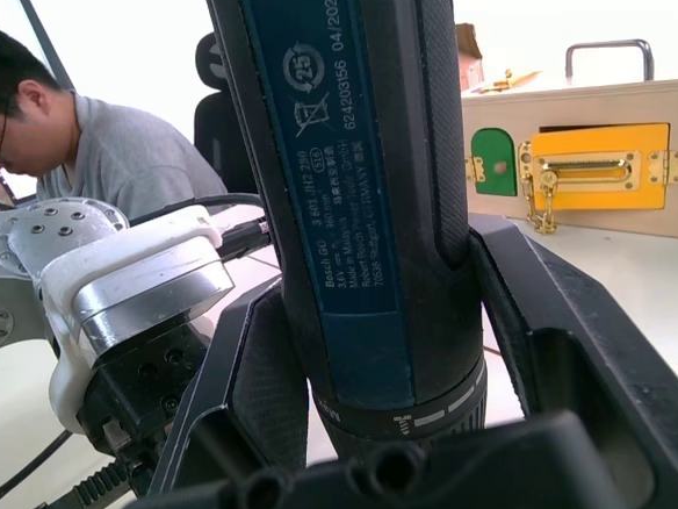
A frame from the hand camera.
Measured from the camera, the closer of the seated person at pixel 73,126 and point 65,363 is point 65,363.
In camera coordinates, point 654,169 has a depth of 0.340 m.
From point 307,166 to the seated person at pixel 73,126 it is 0.948 m.
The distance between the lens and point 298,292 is 0.074 m.
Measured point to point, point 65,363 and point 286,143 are 0.134 m apart.
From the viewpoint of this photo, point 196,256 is 0.145 m away.
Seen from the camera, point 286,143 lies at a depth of 0.063 m.
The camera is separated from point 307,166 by 0.064 m.
